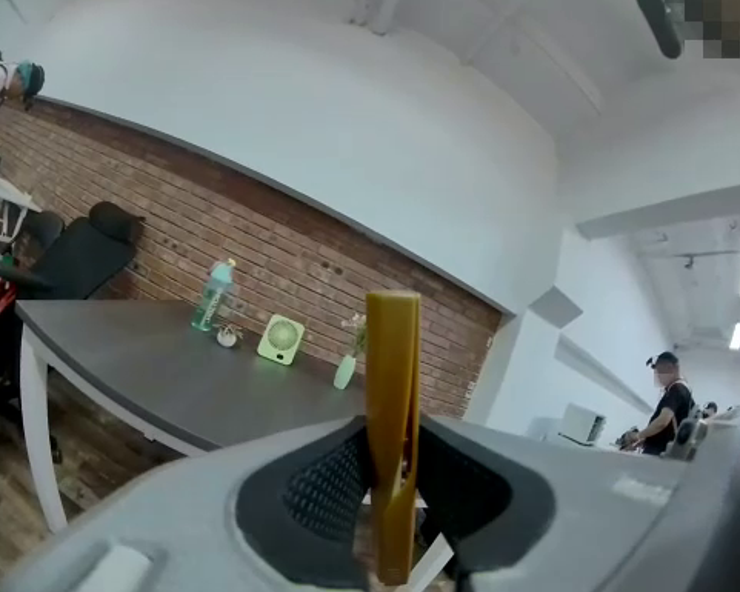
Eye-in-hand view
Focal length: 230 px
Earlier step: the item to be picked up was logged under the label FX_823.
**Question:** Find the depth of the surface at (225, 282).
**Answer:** about 78.3 cm

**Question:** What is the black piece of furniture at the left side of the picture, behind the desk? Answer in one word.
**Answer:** Chair

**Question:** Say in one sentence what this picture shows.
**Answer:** A gripper holds a long golden-brown object upright in a room with a desk, a brick-patterned wall and people in the background.

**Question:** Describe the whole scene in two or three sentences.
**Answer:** The view is tilted and wide, with a gripper's dark padded fingers holding a shiny golden-brown object in the foreground. Behind it is a dark-topped desk with white legs, carrying a bottle, a small pale green fan and a pale green vase, set near a brick-patterned wall with white wall above. A person in a dark shirt and cap stands at the right, and part of another person shows at the upper left.

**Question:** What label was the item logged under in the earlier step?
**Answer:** The item was logged under the label FX_823.

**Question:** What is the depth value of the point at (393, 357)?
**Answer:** about 8.6 cm

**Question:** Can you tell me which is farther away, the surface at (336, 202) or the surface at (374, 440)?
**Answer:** the surface at (336, 202)

